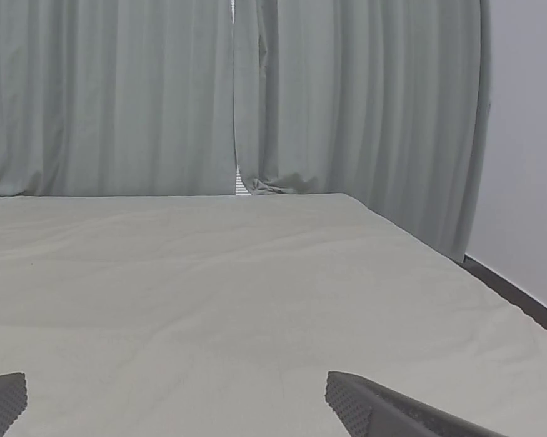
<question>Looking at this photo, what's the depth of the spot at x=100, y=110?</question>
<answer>122.2 cm</answer>
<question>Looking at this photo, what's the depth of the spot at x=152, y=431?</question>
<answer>33.6 cm</answer>
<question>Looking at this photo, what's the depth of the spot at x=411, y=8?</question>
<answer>138.4 cm</answer>
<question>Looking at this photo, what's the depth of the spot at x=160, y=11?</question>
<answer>115.1 cm</answer>
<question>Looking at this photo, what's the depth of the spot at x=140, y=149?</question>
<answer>132.5 cm</answer>
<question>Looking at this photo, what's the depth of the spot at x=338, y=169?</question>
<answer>161.0 cm</answer>
